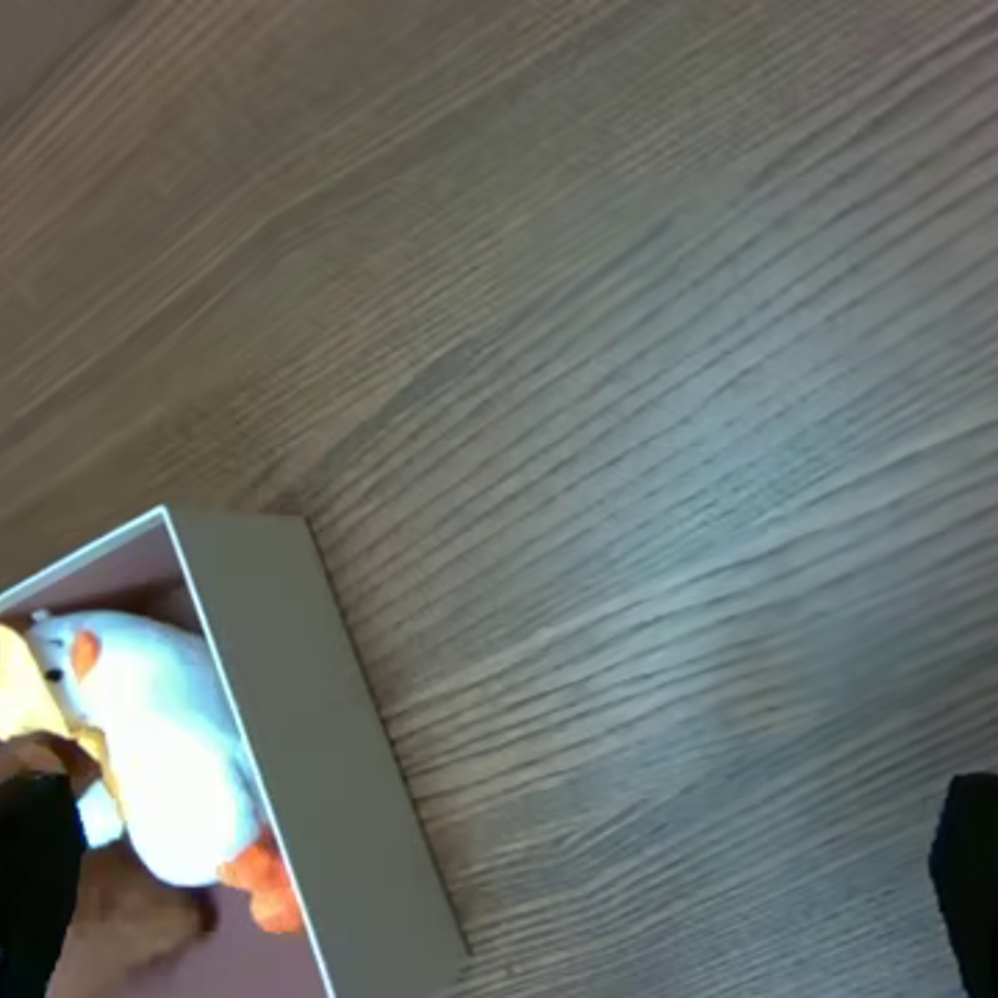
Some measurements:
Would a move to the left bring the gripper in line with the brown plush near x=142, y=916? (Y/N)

Y.

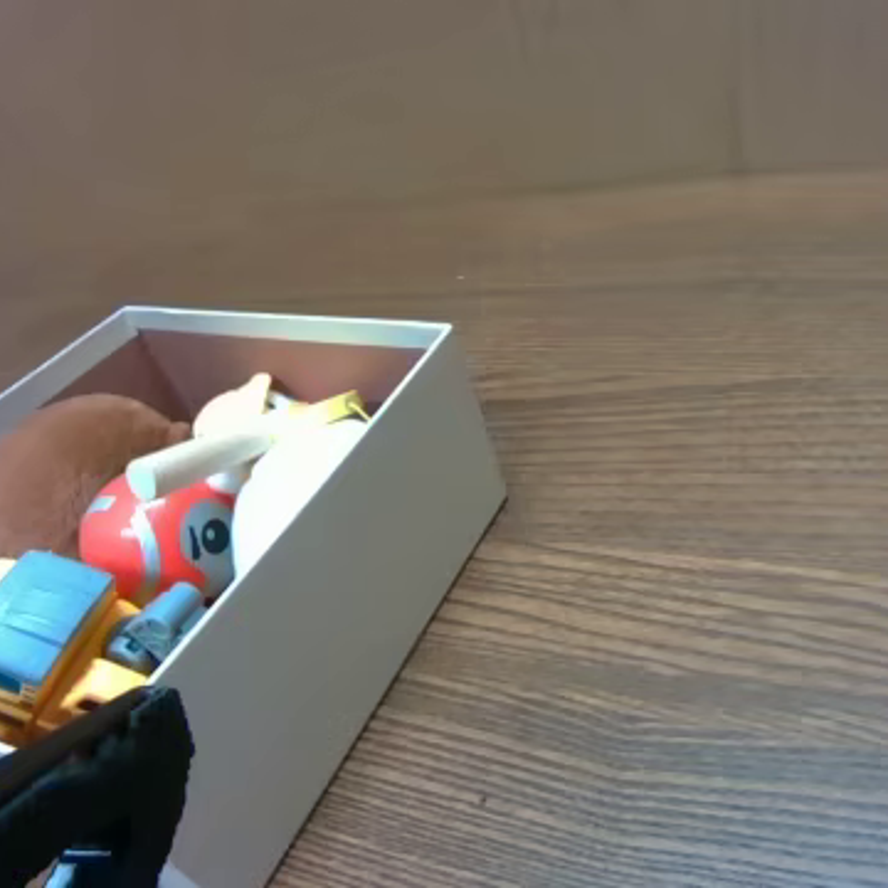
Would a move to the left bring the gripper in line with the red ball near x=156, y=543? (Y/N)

Y.

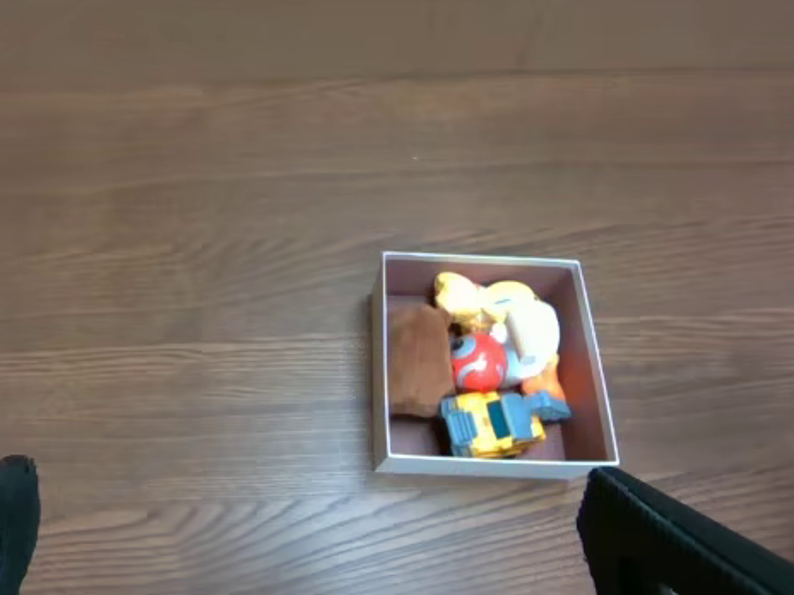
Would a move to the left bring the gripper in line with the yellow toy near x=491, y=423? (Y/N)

N.

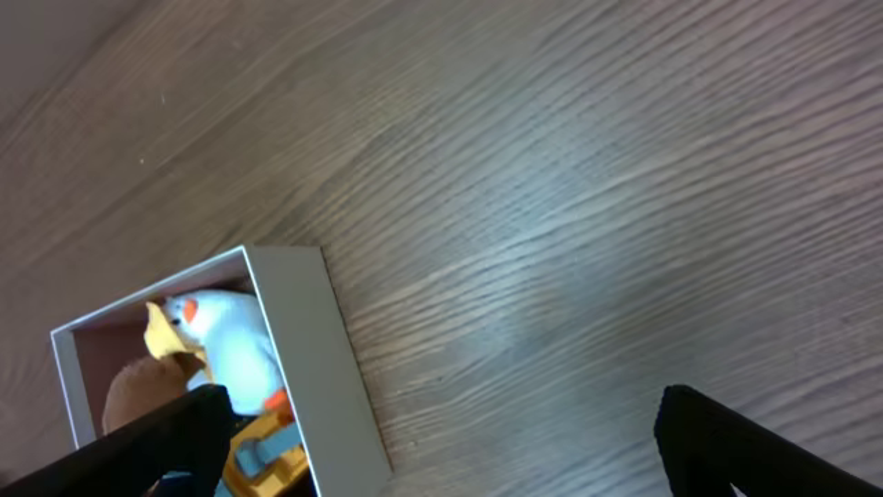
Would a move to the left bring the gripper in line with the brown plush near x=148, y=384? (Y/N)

Y.

